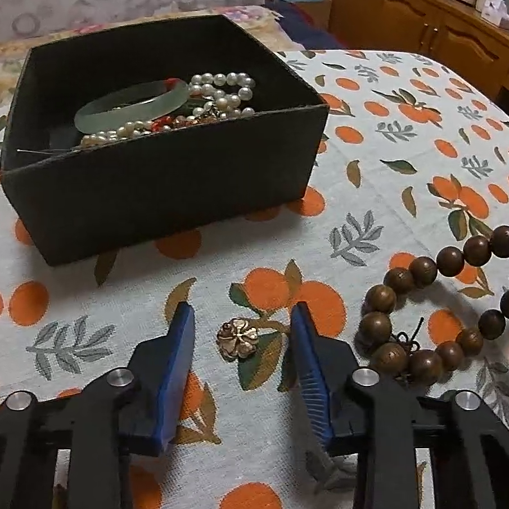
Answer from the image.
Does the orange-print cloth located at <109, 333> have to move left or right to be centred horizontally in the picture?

right

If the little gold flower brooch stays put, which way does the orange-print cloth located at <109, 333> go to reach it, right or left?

right

